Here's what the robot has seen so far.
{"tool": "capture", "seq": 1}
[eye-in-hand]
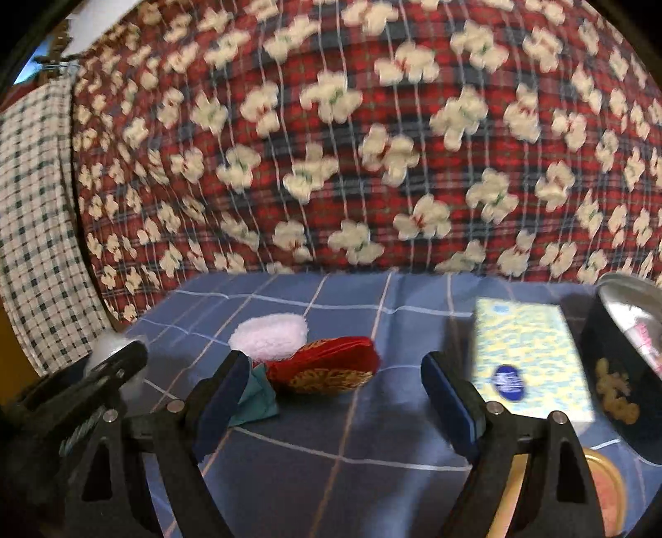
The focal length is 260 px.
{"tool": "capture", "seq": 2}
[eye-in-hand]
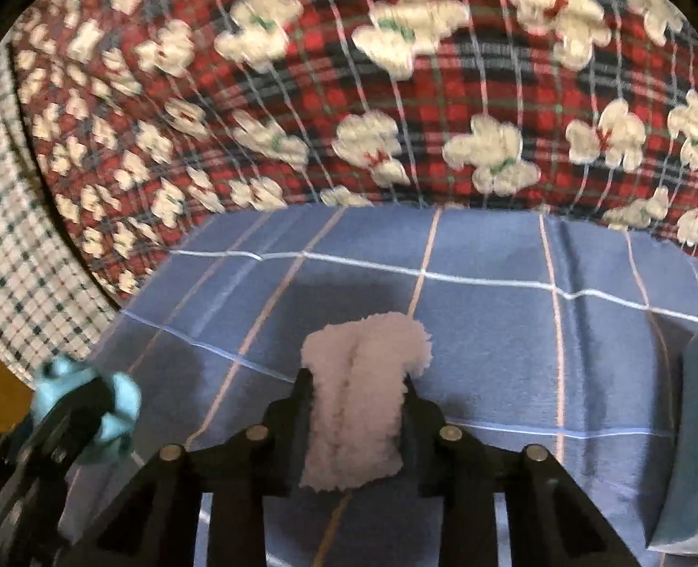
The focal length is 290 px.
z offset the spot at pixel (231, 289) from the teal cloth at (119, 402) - 13.7 cm
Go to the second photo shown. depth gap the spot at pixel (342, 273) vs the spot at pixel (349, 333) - 7.7 cm
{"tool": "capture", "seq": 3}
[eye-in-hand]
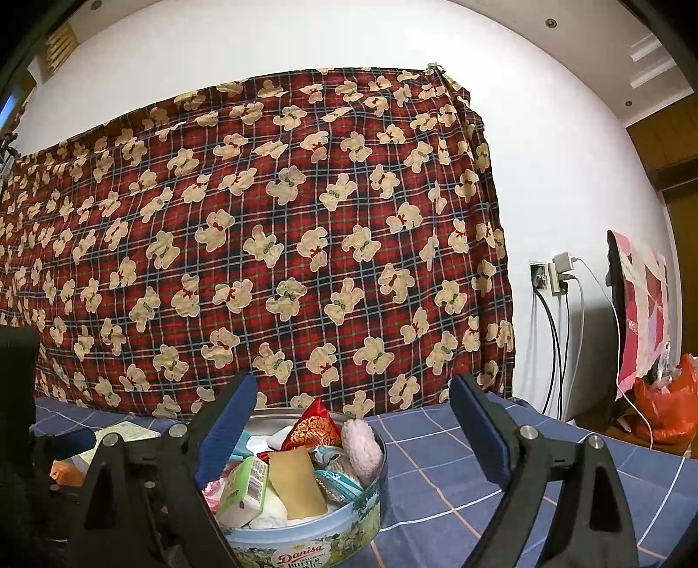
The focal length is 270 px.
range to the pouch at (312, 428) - 30.1 cm
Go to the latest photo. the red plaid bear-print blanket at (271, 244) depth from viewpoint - 46.1 cm
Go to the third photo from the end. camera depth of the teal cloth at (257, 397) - 17.4 cm
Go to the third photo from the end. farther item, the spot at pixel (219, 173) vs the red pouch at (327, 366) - the spot at pixel (219, 173)
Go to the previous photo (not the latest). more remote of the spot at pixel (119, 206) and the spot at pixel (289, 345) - the spot at pixel (119, 206)
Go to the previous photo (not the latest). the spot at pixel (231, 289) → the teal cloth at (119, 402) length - 14.3 cm
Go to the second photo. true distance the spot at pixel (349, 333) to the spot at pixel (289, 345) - 5.5 cm
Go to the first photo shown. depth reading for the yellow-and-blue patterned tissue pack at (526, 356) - 13.1 cm
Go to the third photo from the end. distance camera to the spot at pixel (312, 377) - 16.8 cm
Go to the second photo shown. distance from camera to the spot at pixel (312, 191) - 28.8 cm
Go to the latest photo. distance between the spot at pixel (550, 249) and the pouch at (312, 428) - 77.5 cm
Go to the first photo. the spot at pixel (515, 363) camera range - 13.0 cm
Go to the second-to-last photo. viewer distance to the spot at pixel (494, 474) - 5.9 cm
